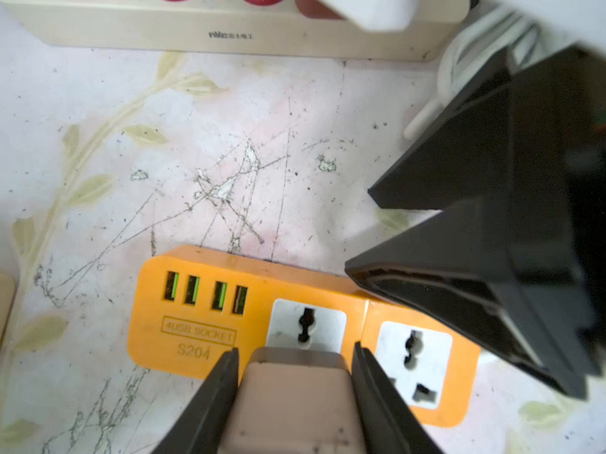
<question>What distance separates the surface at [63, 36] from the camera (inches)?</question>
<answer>6 inches</answer>
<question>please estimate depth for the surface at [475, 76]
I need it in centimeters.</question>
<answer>10 centimeters</answer>
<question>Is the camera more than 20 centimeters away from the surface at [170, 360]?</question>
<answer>no</answer>
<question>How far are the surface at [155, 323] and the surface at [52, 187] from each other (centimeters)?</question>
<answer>11 centimeters</answer>
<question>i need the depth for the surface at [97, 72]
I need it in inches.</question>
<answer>6 inches</answer>
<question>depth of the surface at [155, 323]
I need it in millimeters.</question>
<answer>113 millimeters</answer>
